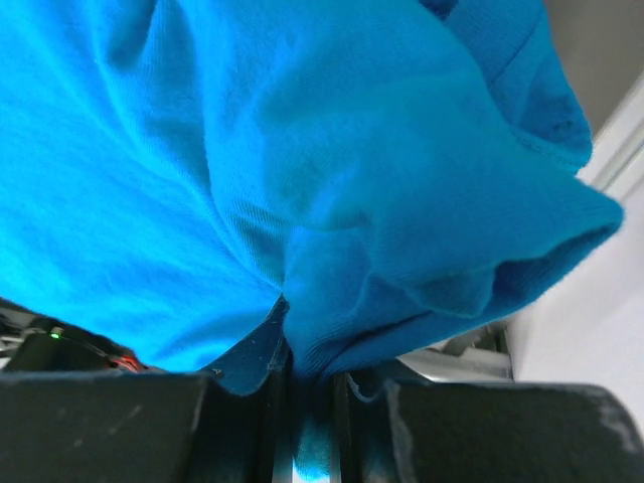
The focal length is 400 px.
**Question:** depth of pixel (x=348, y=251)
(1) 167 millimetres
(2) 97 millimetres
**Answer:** (2)

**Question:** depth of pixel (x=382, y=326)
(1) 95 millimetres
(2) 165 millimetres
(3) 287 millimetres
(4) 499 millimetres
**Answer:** (1)

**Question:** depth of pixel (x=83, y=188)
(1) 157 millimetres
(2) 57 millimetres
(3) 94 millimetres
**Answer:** (1)

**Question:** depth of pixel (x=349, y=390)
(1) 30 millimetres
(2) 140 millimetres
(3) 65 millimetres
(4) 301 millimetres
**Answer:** (3)

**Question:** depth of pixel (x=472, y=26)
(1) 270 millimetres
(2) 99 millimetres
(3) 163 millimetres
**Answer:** (2)

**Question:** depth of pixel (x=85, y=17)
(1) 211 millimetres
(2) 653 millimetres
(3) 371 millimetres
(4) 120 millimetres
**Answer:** (4)

